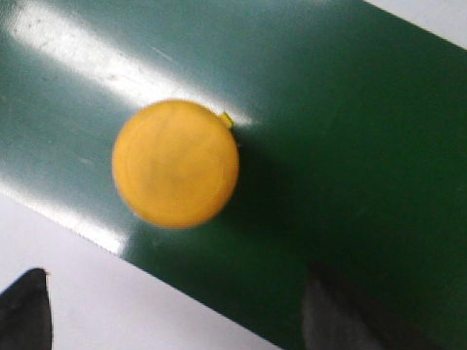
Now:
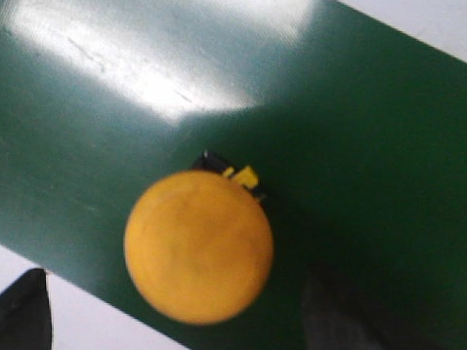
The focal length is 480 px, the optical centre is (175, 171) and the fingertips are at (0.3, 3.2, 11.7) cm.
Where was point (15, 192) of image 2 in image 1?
[16, 146]
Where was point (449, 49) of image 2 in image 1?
[437, 32]
